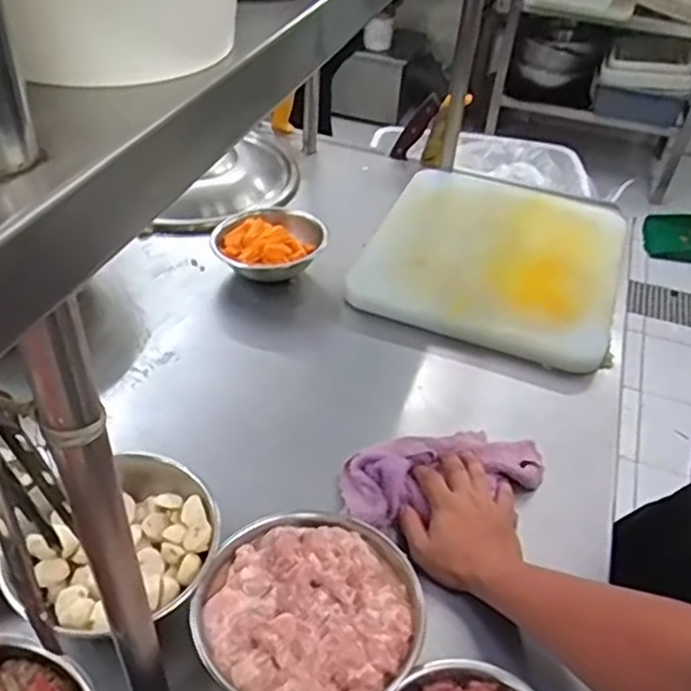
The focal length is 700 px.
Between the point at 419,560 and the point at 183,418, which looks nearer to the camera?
the point at 419,560

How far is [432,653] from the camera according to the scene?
60.6 cm

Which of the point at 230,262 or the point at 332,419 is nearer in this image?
the point at 332,419

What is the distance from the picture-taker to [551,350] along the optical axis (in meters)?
0.891

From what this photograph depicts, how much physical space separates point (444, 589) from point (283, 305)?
0.480m

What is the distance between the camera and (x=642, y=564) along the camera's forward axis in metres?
0.791

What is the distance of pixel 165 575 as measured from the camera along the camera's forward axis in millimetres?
555

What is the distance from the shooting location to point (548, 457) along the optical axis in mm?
812

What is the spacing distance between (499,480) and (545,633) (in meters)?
0.202

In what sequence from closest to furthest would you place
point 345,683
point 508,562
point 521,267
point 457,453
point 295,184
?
point 345,683
point 508,562
point 457,453
point 521,267
point 295,184

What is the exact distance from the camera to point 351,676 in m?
0.475

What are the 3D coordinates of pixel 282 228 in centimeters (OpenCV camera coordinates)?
(-8.9, -16.7, 100.0)

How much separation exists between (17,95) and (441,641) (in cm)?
55.3

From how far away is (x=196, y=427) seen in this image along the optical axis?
0.767m

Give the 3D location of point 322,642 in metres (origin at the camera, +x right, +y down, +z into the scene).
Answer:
(-0.017, 0.214, 0.492)

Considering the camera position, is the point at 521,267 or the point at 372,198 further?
the point at 372,198

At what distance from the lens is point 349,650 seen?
1.586 ft

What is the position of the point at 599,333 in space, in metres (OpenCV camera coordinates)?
(0.344, -0.016, 0.945)

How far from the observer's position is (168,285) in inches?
38.92

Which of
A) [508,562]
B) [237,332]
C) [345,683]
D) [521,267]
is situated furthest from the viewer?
[521,267]

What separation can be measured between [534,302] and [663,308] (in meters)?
1.912

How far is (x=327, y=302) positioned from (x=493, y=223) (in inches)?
11.58

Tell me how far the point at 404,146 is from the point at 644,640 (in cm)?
108.8
